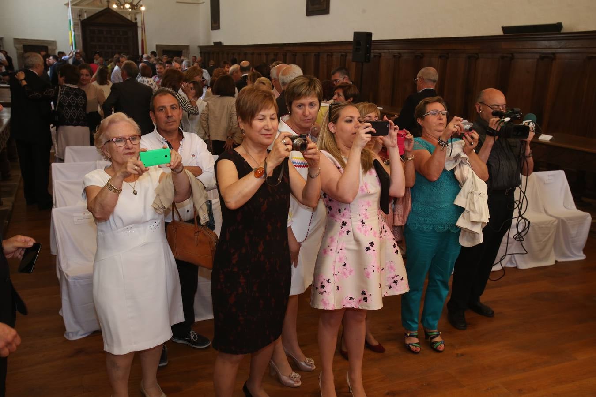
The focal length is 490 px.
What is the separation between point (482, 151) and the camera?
311 centimetres

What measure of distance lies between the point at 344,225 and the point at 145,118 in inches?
126

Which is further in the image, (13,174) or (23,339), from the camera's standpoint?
(13,174)

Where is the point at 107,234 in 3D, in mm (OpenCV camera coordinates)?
(-867, 164, 2234)

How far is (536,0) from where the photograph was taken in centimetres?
702

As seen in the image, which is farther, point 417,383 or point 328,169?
point 417,383

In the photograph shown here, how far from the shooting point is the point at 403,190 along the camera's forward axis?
2635 mm

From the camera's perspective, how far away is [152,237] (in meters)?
2.31

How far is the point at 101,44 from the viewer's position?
67.8 ft

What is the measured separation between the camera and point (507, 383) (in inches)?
114

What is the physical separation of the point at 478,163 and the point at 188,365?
2164mm

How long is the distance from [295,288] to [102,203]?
3.87 ft

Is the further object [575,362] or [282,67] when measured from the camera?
[282,67]

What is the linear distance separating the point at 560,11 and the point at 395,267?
19.3ft

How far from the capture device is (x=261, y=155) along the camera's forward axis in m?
2.18

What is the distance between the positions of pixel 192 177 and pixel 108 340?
84 centimetres

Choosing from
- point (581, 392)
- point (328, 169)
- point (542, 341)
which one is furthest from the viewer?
point (542, 341)

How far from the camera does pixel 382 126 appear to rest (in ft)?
7.80

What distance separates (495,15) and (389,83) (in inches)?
108

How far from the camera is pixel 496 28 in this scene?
306 inches

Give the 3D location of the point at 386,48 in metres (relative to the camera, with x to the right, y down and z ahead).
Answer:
(1.80, -3.07, 10.05)

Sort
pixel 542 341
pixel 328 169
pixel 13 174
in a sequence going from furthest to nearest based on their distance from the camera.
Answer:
pixel 13 174, pixel 542 341, pixel 328 169

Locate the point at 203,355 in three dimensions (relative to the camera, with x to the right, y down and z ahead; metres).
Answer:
(-0.60, 0.99, 3.09)
